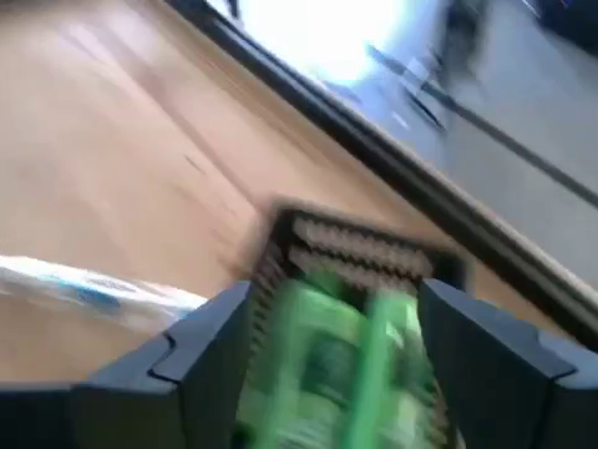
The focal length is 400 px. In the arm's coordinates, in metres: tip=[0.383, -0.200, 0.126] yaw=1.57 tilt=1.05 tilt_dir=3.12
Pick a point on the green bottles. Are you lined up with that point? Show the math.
Green bottles: pixel (333, 356)
Going straight down, the gripper lands at: (322, 388)
Gap right in the picture ~ 0.004 m
Gap up in the picture ~ 0.014 m
Picture right, in the arm's axes = (cos(yaw), sin(yaw)) = (cos(1.57), sin(1.57)) = (0.001, 1.000)
Picture up, in the arm's axes = (-sin(yaw), cos(yaw)) = (-1.000, 0.001)
Move = gap right * picture right + gap up * picture up = 0.004 * (0.001, 1.000) + 0.014 * (-1.000, 0.001) = (-0.014, 0.004) m
Goal = tip + move = (0.383, -0.200) + (-0.014, 0.004) = (0.369, -0.196) m
Distance to move = sqrt((-0.014)**2 + 0.004**2) = 0.015 m
Lined up (within 0.02 m)? 0.015 < 0.02, so yes
